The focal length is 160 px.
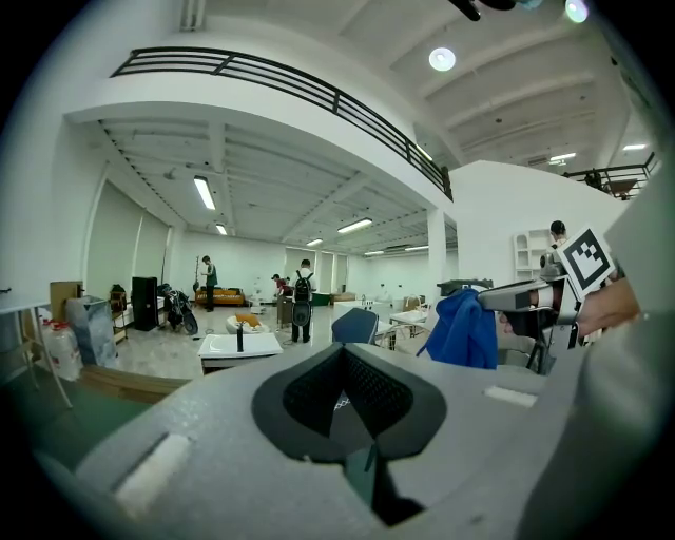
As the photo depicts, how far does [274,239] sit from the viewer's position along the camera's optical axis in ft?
17.832

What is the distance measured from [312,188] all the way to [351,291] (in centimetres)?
421.7

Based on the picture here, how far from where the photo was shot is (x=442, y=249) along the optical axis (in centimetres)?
251.7

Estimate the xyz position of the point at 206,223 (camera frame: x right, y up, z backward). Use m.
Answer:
(-4.387, 1.426, -4.212)

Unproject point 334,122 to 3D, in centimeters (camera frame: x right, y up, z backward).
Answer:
(-6.4, 153.5, -136.2)

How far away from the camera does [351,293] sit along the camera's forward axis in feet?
19.610

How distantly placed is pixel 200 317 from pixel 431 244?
18.676 feet

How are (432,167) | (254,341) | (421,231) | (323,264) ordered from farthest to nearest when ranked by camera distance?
(323,264)
(421,231)
(432,167)
(254,341)

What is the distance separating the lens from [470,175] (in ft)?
9.104

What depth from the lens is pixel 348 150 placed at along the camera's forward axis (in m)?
1.448

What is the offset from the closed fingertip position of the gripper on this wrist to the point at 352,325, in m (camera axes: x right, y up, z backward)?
(0.080, -0.381, -1.029)

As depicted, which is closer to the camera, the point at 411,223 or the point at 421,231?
the point at 411,223

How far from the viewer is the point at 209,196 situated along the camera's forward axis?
209.3cm

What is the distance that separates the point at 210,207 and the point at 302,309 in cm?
268.7

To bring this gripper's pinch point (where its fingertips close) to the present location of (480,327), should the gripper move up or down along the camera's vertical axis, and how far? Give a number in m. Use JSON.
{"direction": "down", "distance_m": 0.031}

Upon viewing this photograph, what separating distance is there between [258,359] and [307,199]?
291.0cm

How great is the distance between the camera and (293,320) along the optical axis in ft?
9.104

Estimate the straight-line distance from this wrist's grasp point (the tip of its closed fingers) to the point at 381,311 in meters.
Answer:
5.111

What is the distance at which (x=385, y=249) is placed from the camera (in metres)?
5.720

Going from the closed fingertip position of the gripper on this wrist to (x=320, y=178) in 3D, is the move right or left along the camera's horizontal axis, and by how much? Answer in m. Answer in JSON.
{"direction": "left", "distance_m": 0.339}

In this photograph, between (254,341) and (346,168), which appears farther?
(346,168)

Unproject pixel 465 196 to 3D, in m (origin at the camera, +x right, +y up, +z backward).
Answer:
(2.823, 1.589, -2.908)

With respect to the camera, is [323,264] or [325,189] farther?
[323,264]

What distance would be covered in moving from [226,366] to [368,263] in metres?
5.817

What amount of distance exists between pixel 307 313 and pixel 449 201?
369.1 centimetres

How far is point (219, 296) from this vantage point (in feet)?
15.748

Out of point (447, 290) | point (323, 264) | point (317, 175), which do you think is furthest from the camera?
point (323, 264)
